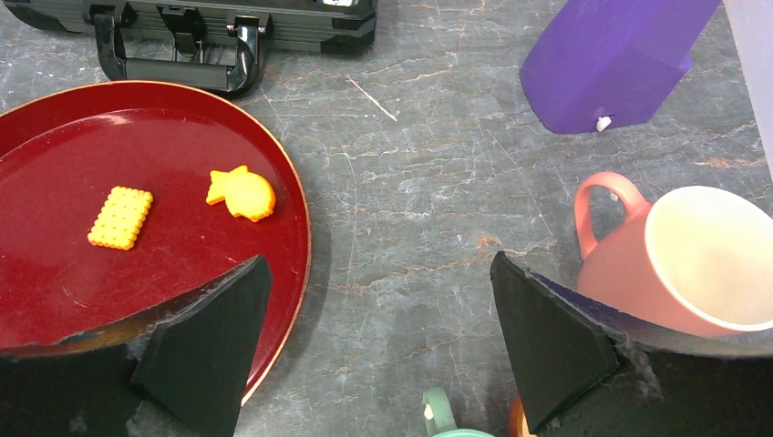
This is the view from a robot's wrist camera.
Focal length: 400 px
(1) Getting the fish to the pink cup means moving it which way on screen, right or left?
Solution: Right
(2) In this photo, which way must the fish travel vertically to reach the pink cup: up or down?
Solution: Down
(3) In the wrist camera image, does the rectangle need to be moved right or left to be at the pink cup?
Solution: Right
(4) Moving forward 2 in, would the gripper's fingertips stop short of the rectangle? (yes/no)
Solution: Yes
